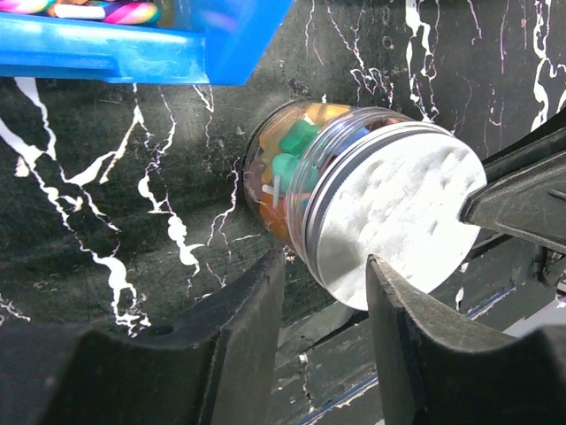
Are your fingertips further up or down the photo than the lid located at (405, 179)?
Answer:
In the photo, the fingertips appear further down.
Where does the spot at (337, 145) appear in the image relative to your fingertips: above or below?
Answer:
The spot at (337, 145) appears above the fingertips in the image.
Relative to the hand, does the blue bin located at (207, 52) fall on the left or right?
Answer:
My answer: left.
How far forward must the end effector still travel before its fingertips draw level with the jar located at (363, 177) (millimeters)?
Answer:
Roughly 16 mm ahead of the tips.
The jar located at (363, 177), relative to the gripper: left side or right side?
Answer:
Easy: right.
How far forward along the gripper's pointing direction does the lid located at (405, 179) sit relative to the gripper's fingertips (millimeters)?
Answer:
21 mm or so.
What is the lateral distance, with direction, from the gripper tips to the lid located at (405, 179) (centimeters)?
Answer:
3.1 cm right to line up with the lid located at (405, 179).
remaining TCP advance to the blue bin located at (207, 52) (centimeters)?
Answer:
The blue bin located at (207, 52): 3.2 cm.
